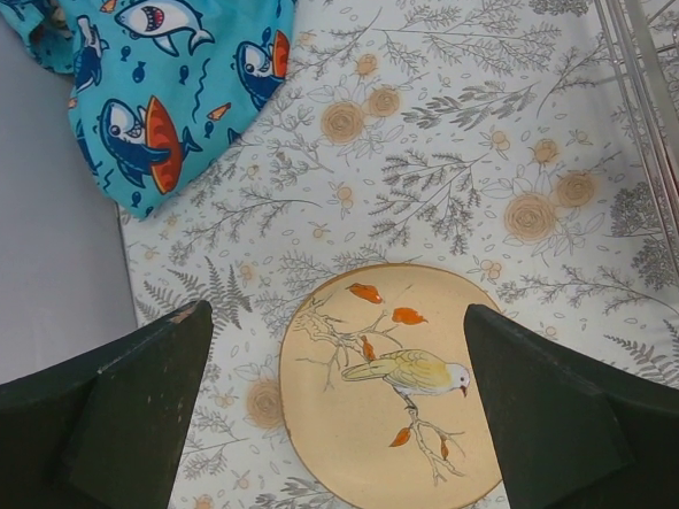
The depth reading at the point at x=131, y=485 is 9 cm.
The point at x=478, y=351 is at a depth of 14 cm.
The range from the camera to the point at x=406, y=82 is 40 cm.
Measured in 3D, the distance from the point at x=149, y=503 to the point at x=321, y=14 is 43 cm.
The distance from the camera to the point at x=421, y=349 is 37 cm.
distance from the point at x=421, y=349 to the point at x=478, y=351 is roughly 24 cm
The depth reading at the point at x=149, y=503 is 10 cm.
